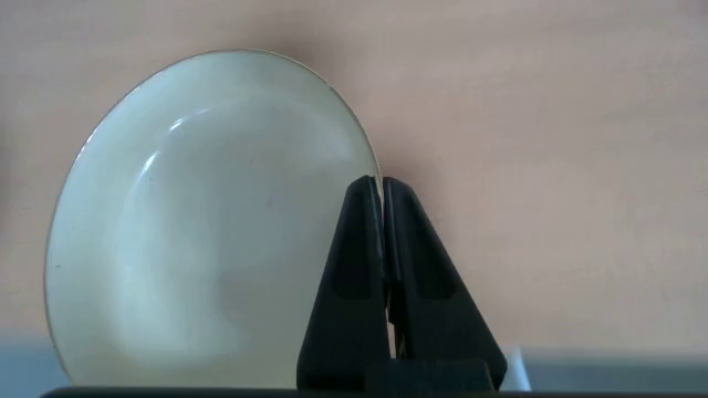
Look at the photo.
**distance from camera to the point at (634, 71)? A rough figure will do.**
0.17 m.

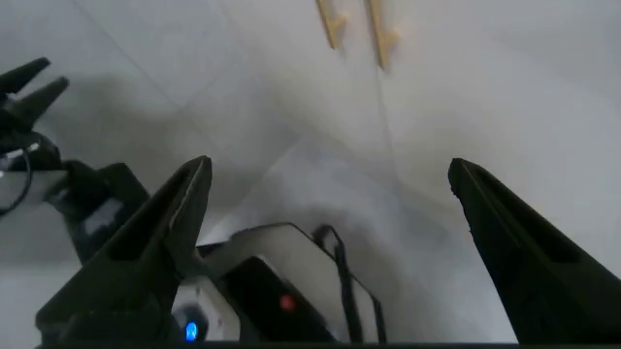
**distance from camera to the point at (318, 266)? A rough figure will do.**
0.64 m.

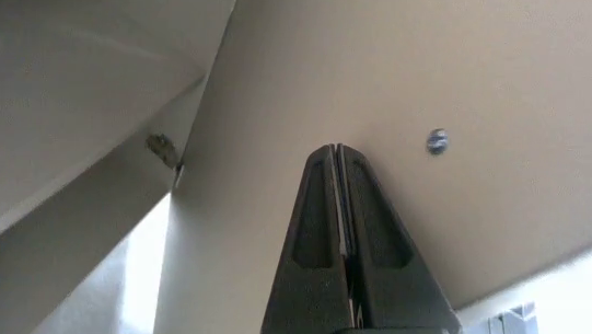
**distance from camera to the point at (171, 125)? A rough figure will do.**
0.54 m.

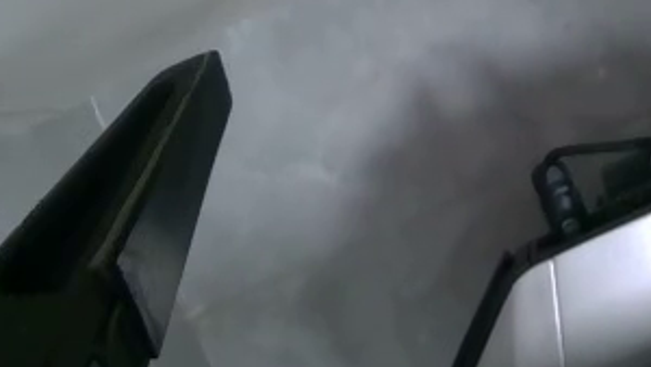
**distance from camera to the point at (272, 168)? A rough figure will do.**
0.71 m.

